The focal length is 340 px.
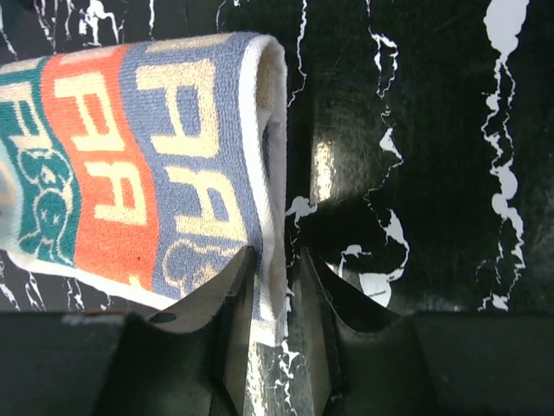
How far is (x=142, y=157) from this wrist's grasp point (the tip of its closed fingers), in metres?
0.077

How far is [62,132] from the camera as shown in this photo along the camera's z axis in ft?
0.574

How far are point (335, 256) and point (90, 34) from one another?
17.7cm

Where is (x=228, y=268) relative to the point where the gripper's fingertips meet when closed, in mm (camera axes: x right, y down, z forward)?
(-16, 0, -33)

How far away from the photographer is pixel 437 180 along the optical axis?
0.402ft

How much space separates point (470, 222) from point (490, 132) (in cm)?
3.2

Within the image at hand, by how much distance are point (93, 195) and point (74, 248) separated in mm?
37

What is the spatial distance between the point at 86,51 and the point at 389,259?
169mm

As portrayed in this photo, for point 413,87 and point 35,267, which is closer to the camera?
point 413,87

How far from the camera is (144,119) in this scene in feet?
0.474

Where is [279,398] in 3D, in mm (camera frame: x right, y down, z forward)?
(-1, 106, 192)

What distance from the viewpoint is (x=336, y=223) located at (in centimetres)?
14.6

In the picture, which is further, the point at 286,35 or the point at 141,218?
the point at 141,218

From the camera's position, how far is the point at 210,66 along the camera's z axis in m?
0.122

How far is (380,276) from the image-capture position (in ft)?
0.469

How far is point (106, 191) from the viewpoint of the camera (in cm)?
18.1

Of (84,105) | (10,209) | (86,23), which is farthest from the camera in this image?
(10,209)

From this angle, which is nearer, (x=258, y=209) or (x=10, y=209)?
(x=258, y=209)

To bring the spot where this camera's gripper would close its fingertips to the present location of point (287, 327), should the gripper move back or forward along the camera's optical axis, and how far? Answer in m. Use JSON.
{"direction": "forward", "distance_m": 0.025}

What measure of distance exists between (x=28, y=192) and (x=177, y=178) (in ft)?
0.432

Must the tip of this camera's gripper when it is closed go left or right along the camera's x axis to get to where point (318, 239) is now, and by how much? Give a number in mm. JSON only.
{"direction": "right", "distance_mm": 19}

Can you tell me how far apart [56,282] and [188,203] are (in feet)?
0.654

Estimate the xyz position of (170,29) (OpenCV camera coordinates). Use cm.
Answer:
(-5.2, -8.6, 15.9)

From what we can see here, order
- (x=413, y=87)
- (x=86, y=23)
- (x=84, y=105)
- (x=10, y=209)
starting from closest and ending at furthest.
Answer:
1. (x=413, y=87)
2. (x=84, y=105)
3. (x=86, y=23)
4. (x=10, y=209)

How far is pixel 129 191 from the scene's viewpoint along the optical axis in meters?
0.172

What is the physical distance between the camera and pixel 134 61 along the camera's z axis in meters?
0.139

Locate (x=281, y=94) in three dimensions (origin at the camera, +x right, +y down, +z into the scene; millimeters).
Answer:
(0, -46, 132)
